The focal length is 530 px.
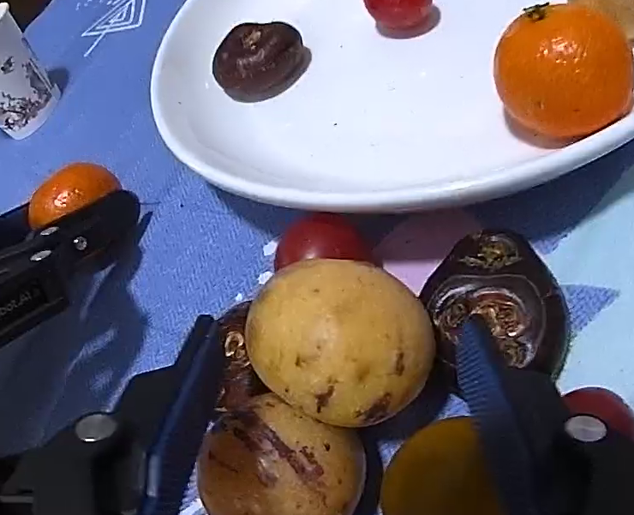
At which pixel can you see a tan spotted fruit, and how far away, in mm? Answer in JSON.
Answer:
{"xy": [340, 350], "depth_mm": 109}

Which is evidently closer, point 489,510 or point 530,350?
point 489,510

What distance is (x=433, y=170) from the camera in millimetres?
173

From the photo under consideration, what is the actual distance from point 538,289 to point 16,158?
1.134 feet

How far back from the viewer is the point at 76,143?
29.8 cm

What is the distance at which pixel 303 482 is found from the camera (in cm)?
11.1

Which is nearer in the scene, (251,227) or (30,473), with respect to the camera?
(30,473)

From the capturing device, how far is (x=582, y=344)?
0.14 metres

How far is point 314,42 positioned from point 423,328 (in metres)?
0.17

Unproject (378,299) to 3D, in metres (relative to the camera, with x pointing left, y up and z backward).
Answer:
(-0.013, -0.009, -0.115)

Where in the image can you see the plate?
(305, 182)

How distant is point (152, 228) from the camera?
0.23 metres

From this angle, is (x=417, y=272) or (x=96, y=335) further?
(x=96, y=335)

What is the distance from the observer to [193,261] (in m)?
0.21

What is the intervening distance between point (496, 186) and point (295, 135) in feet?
0.33

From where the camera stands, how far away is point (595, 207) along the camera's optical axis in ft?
0.50

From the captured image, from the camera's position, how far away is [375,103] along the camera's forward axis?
203 mm

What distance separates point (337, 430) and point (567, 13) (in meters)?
0.13

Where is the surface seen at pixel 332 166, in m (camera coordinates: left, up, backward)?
(-0.006, 0.033, -0.191)
